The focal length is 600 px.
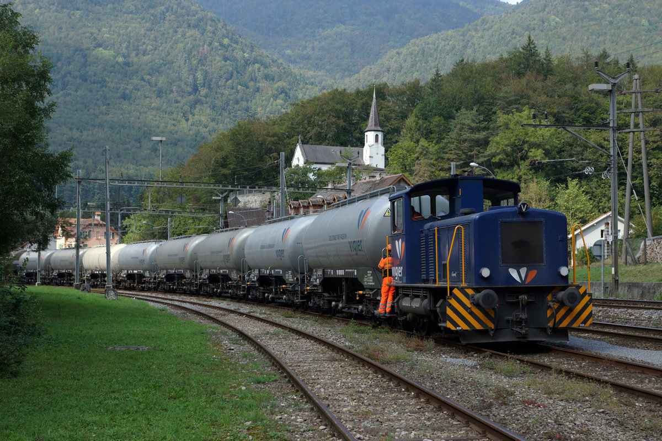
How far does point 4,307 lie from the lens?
1532cm

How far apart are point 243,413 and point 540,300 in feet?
22.4

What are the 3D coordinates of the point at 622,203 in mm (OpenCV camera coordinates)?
(30074, -1793, 61875)

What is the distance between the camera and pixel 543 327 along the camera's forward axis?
1193 cm

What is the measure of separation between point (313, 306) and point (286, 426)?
52.0 ft

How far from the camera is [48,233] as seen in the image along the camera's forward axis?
2716cm

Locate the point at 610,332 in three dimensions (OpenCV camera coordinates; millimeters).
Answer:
(6811, 2718, 14594)

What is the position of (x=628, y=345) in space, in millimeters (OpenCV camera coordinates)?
(6403, 2705, 12930)

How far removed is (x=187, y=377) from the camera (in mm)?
10328

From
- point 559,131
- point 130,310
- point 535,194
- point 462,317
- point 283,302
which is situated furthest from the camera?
point 559,131

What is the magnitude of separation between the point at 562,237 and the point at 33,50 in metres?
20.6

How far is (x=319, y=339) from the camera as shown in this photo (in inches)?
567

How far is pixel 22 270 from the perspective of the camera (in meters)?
16.2

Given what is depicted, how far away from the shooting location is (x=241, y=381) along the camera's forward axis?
10.2m

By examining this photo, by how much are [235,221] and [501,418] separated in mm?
62537

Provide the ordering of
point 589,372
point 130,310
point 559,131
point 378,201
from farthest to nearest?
point 559,131 > point 130,310 > point 378,201 > point 589,372

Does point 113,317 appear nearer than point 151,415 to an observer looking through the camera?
No

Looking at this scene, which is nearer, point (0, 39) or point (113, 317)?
point (0, 39)

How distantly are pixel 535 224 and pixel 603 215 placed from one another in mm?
43885

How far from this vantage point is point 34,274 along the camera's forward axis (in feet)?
211

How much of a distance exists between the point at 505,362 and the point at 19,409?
308 inches

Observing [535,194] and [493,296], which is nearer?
[493,296]

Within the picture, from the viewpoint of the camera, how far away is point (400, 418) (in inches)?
288
